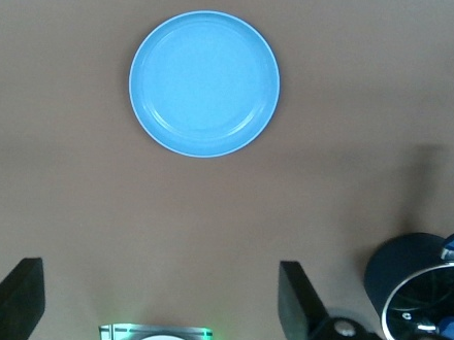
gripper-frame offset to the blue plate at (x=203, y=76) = right 1 inch, up 3 inches and forward 15 inches
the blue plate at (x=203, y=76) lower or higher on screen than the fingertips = higher
